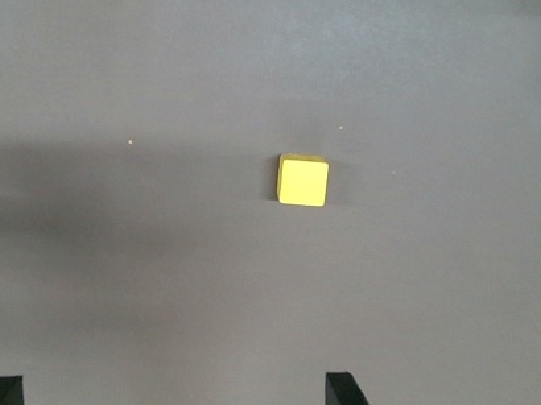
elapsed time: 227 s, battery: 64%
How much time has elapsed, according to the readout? The elapsed time is 227 s.
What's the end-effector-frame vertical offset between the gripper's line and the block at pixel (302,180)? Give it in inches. Up by 1.3 inches
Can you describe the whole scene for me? A single yellow block sits on a plain grey surface, with soft shadows around it and a few tiny specks scattered nearby. The dark tips of the gripper show at the bottom edge of the photo.
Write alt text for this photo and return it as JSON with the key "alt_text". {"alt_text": "A yellow block on a plain grey surface, seen from above, with dark gripper tips at the bottom edge."}
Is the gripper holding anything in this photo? No, the gripper isn't holding anything.
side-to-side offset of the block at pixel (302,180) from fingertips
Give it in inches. Right by 4.6 inches
